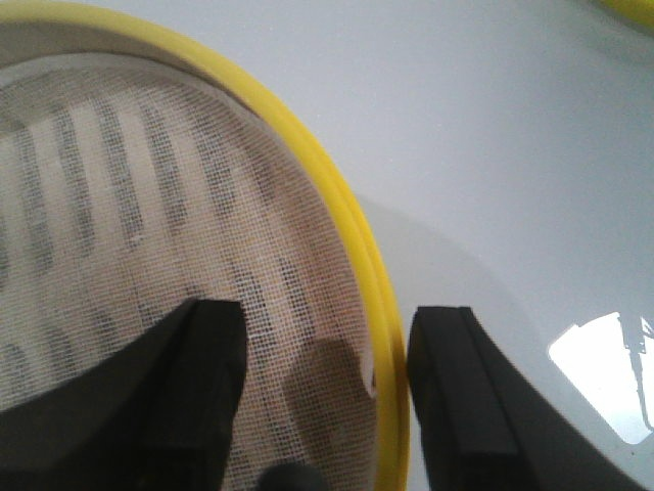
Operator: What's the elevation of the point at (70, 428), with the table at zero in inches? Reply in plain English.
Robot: Its height is 7.1 in.
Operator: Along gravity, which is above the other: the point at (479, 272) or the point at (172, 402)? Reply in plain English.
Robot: It's the point at (172, 402).
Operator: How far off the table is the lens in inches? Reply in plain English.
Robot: The camera is at 9.8 in.
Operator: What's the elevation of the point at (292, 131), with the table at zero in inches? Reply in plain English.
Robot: Its height is 5.2 in.
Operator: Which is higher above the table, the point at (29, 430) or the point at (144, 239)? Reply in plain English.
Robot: The point at (29, 430) is higher.
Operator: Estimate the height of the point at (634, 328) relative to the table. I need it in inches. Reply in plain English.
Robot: Its height is 0.0 in.
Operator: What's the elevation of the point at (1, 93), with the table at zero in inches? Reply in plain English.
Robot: It's 4.2 in up.
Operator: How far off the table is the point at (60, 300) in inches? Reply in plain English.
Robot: Its height is 3.8 in.
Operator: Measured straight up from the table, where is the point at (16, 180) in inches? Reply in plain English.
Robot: Its height is 3.9 in.
